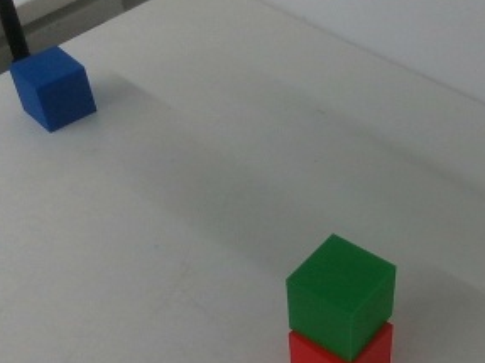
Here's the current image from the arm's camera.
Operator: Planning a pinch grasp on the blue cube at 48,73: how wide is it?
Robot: I'd say 6.5 cm.
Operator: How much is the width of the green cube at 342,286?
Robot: Somewhere near 6.5 cm.
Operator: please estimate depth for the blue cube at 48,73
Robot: Estimated at 70.2 cm.
